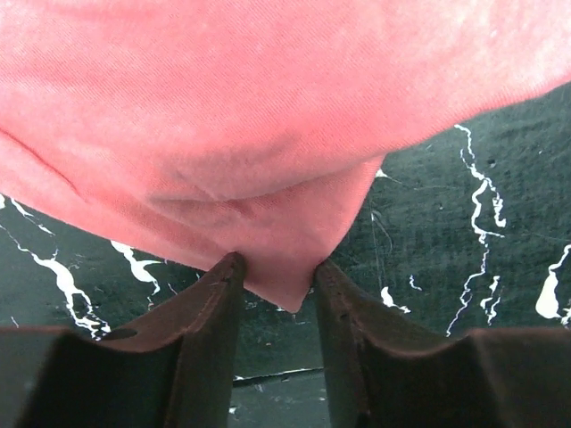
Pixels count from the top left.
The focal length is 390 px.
Seen from the camera, the spot at pixel (510, 332) lies at a depth of 3.4 centimeters.
Seen from the camera, the spot at pixel (35, 197) lies at a depth of 13.0 centimeters.
Seen from the camera, the spot at pixel (77, 234) lies at a depth of 14.4 centimeters.
